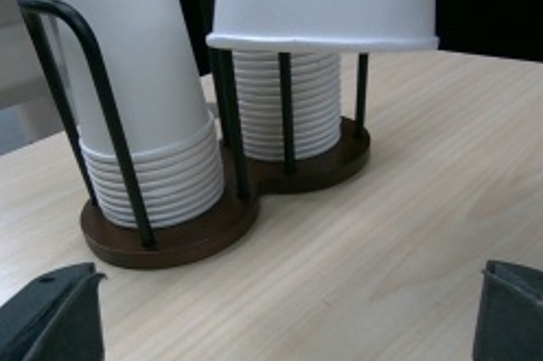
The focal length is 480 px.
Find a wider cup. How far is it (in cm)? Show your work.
Position in the image: (322, 20)
Opposite edges: (215, 21), (434, 21)
Apparent size = 434 - 215 = 219 px
Actual size ~ 6.9 cm
Distance = focal length * actual size / apparent size = 480 * 6.9 / 219 = 15.1 cm
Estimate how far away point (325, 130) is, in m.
0.304
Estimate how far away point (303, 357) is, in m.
0.194
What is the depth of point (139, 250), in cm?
24.6
